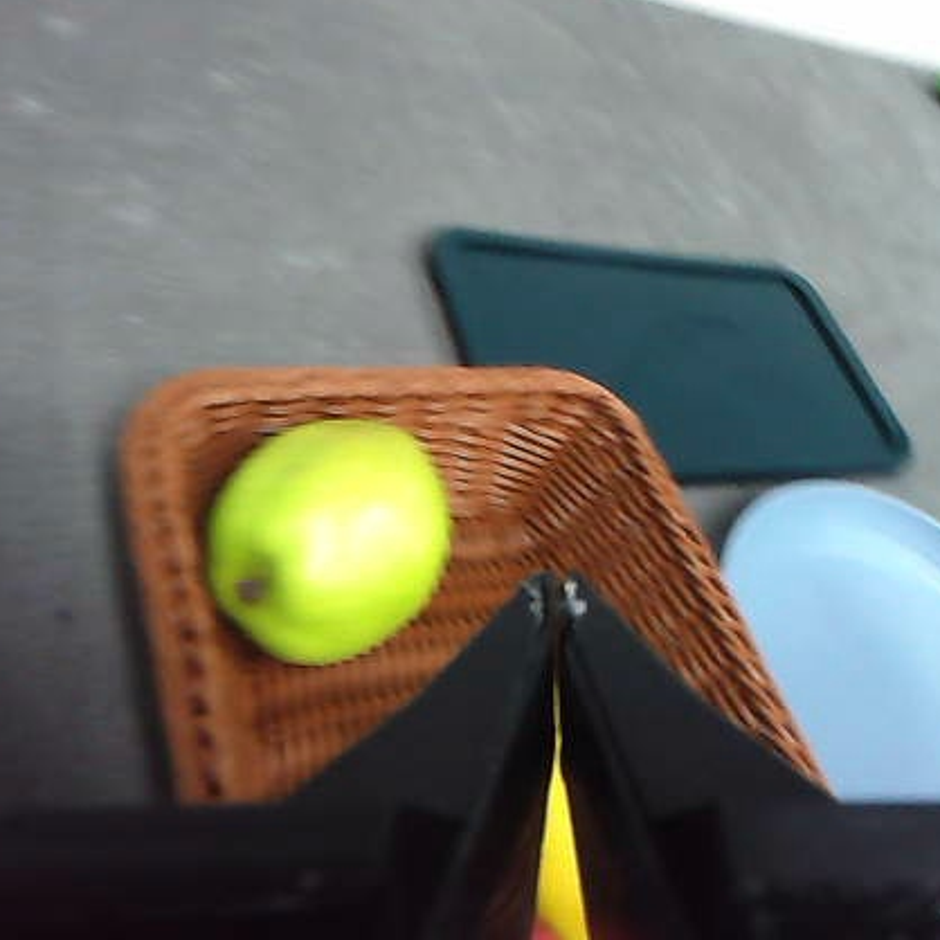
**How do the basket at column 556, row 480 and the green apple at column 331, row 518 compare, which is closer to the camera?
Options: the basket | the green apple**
the green apple

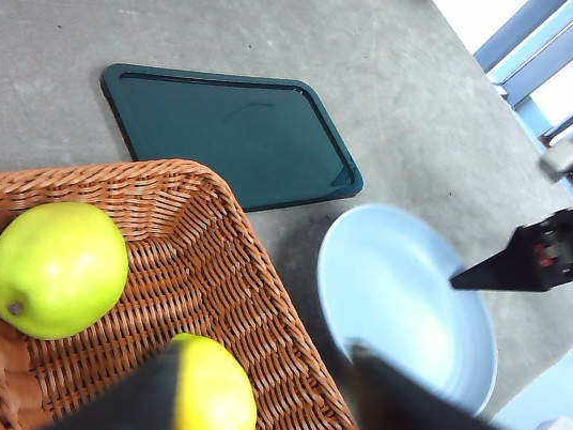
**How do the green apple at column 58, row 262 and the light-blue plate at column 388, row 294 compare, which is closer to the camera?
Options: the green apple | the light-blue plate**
the green apple

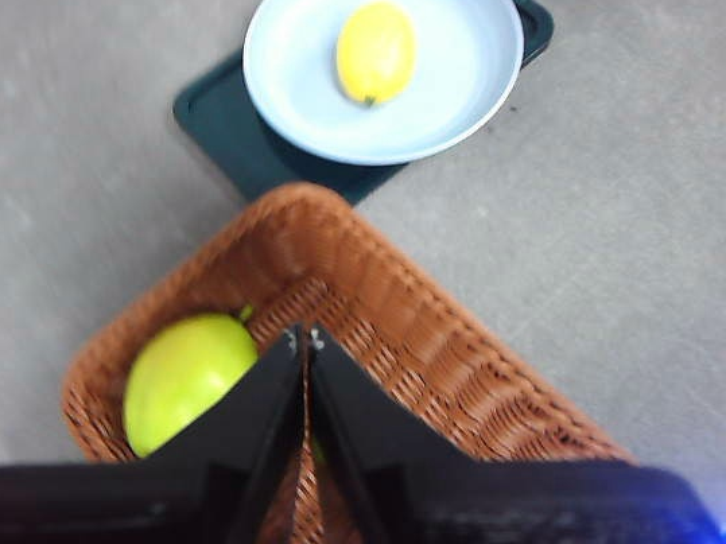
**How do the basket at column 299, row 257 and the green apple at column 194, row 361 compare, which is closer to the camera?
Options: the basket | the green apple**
the green apple

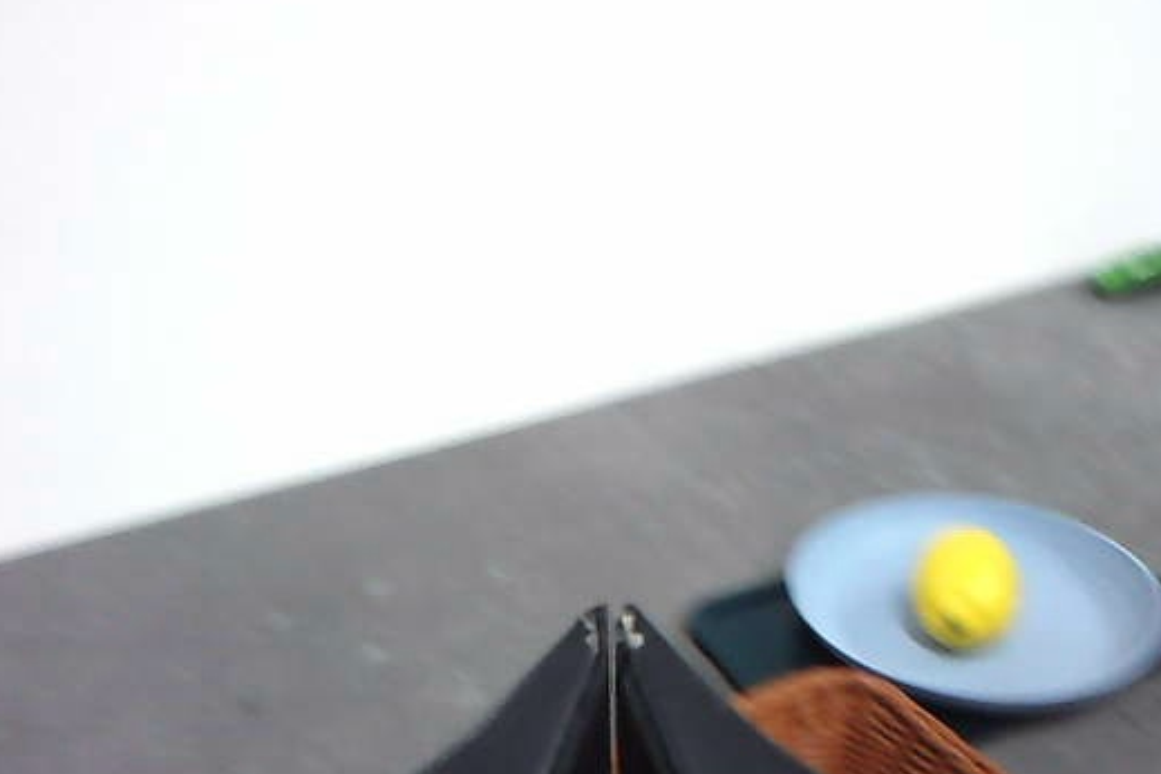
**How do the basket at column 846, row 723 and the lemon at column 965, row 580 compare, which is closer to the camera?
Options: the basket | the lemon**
the basket

